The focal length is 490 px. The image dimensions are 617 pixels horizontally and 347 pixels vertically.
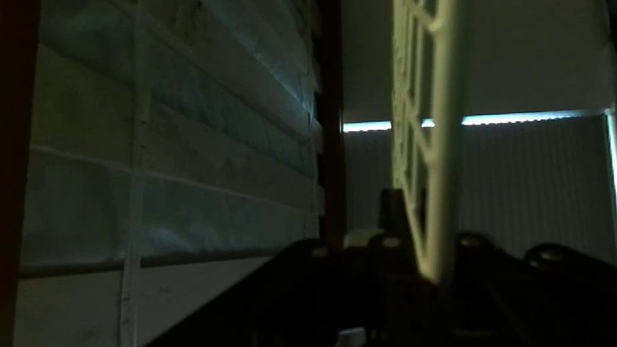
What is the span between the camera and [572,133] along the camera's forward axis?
44.11 inches

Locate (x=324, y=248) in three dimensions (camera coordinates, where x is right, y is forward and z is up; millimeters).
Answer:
(4, 121, -18)

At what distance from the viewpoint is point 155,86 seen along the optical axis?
489 millimetres

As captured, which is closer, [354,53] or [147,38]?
[147,38]

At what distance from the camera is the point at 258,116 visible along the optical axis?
0.783 metres

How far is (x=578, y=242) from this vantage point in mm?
1096

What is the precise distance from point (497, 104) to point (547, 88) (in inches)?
4.61

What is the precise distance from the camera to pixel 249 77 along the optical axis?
0.750m

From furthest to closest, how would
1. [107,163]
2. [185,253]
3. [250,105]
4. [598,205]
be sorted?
1. [598,205]
2. [250,105]
3. [185,253]
4. [107,163]

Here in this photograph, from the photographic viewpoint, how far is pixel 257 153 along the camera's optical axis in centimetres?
75.3

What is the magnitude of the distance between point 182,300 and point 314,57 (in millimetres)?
789

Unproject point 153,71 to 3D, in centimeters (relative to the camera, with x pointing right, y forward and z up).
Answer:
(-15.4, 48.5, 10.2)

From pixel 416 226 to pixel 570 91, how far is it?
1.151 m

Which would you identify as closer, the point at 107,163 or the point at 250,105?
the point at 107,163

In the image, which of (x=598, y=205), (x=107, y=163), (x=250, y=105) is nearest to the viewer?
(x=107, y=163)

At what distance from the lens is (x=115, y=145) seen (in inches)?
16.42

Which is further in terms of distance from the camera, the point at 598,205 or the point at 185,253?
the point at 598,205

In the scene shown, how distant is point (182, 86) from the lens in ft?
1.776

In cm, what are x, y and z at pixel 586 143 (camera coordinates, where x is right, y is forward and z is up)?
(64.0, 111.3, 7.0)

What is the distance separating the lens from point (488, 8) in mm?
1145

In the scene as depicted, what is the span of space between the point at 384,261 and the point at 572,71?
1.175m

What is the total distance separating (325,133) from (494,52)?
0.442 metres

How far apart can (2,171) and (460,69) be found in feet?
0.805
